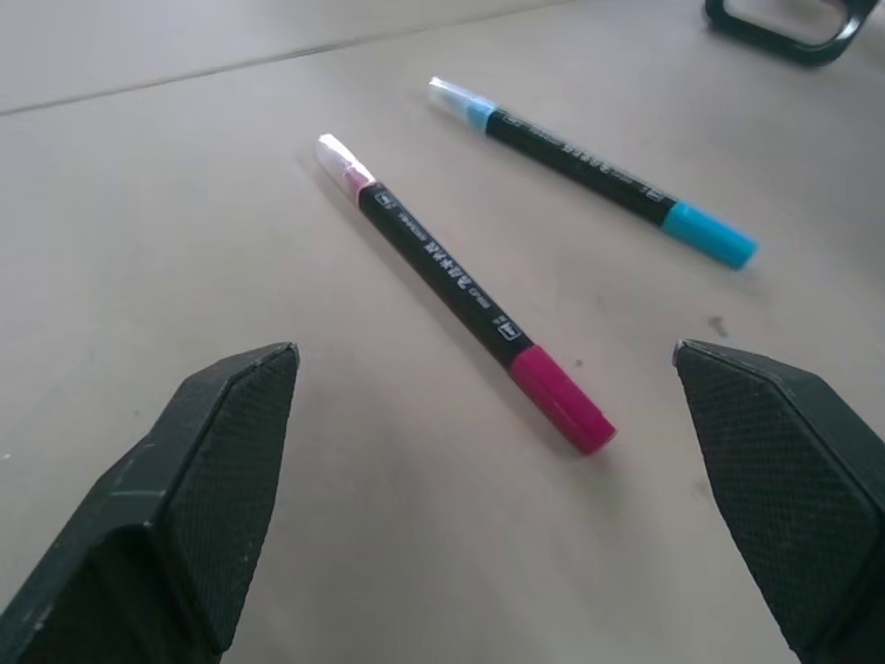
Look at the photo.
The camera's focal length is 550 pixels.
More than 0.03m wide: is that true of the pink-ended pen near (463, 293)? No
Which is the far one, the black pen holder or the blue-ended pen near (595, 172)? black pen holder
